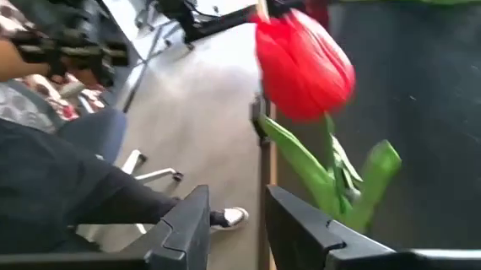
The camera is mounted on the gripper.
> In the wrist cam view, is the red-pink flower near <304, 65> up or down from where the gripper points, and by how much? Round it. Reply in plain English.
From the hand camera's perspective, the red-pink flower near <304, 65> is offset from the gripper centerline by 2 inches up.
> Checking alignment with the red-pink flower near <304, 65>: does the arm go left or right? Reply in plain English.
For alignment with the red-pink flower near <304, 65>, the direction of travel is right.
